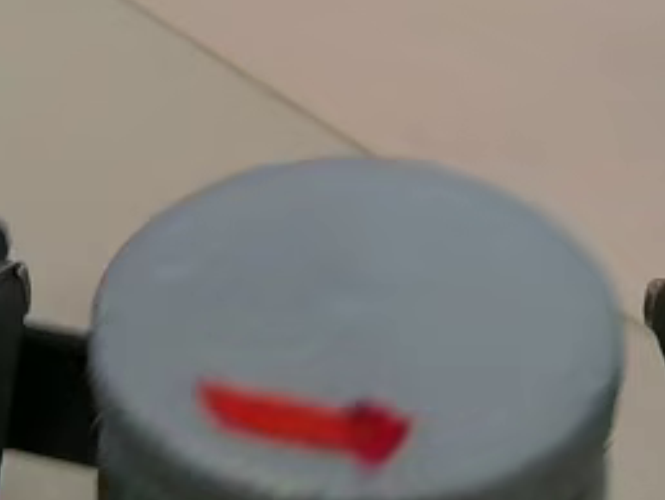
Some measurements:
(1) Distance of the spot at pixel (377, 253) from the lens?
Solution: 0.097 meters
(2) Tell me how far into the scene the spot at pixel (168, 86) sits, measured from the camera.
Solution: 0.462 meters
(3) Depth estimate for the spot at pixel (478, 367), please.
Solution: 0.087 meters
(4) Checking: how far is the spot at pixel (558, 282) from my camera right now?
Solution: 0.096 meters
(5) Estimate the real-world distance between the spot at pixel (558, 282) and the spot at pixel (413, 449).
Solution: 0.025 meters
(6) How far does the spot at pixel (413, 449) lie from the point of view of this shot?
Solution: 0.080 meters
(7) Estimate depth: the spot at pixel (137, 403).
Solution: 0.084 meters
